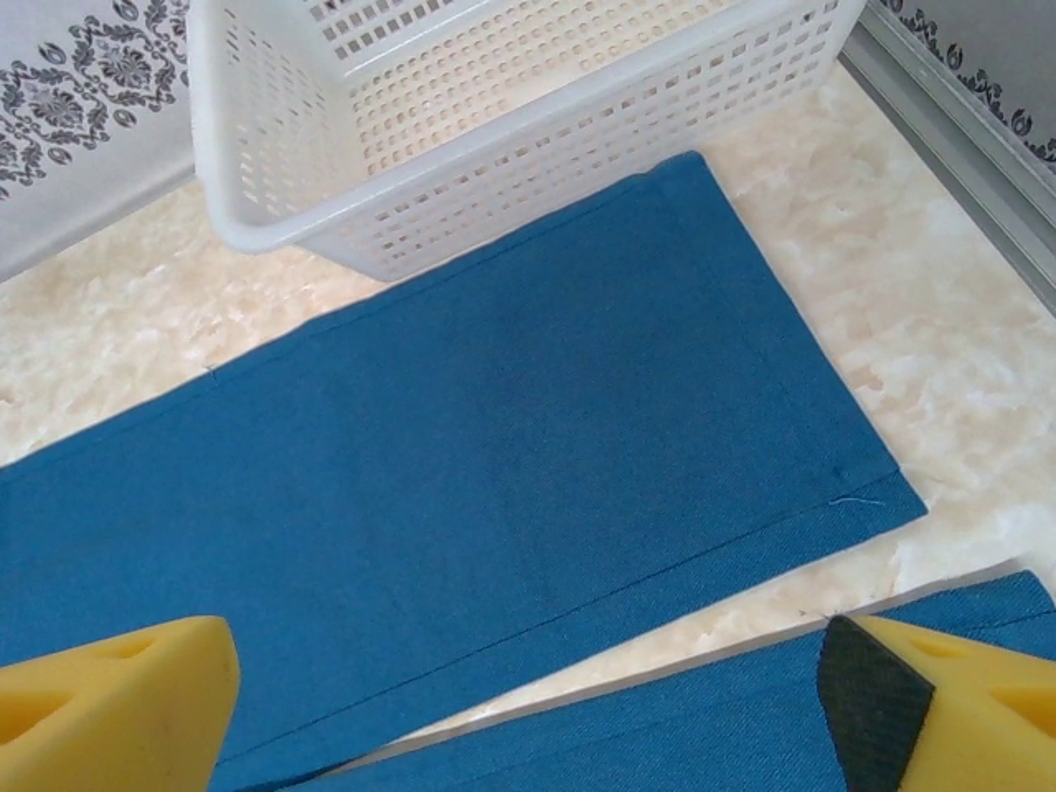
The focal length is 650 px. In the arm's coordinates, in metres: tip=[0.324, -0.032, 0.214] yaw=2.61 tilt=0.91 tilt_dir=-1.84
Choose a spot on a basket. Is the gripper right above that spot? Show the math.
Basket: at (383, 136)
Where the gripper would land: (682, 673)
Offset right in the image ≈ -0.168 m
Offset up in the image ≈ 0.342 m
Image right, in the arm's axes = (cos(yaw), sin(yaw)) = (cos(2.61), sin(2.61)) = (-0.862, 0.507)
Image up, in the arm's axes = (-sin(yaw), cos(yaw)) = (-0.507, -0.862)
Move = offset right × image right + offset up × image up = -0.168 × (-0.862, 0.507) + 0.342 × (-0.507, -0.862) = (-0.029, -0.380) m
Target = tip + move = (0.324, -0.032) + (-0.029, -0.380) = (0.295, -0.412) m
Length of the move = √((-0.029)² + (-0.380)²) = 0.381 m
Lined up (within 0.02 m)? 0.381 ≥ 0.02, so no
